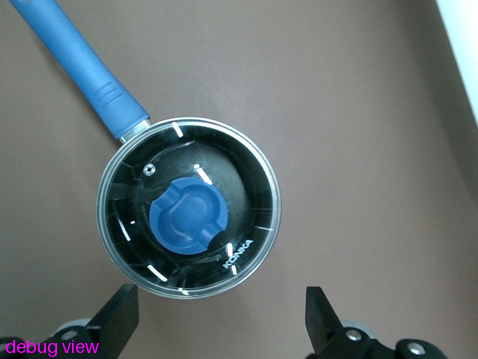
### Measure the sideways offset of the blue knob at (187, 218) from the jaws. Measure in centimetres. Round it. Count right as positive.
-3

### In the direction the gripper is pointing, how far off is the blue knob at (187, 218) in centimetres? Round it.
7

